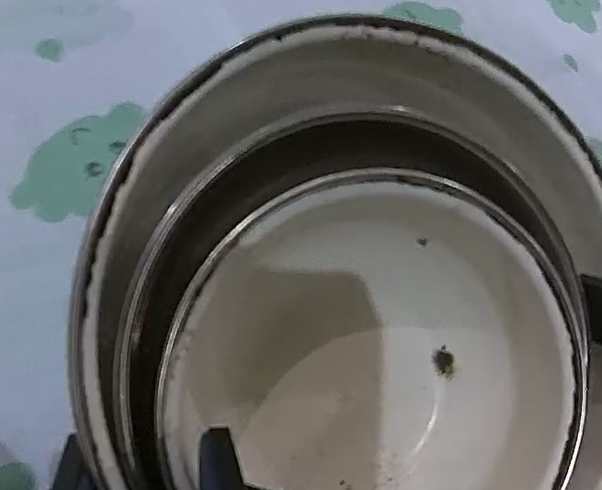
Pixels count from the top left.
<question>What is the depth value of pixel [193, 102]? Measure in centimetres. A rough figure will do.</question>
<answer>12 cm.</answer>
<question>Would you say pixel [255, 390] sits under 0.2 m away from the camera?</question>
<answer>Yes.</answer>
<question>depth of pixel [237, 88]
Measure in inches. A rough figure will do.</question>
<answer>5 in.</answer>
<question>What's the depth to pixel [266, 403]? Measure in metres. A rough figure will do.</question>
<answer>0.15 m.</answer>
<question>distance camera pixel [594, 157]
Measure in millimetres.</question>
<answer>149 mm.</answer>
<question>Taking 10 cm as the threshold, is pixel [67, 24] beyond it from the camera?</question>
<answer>Yes.</answer>
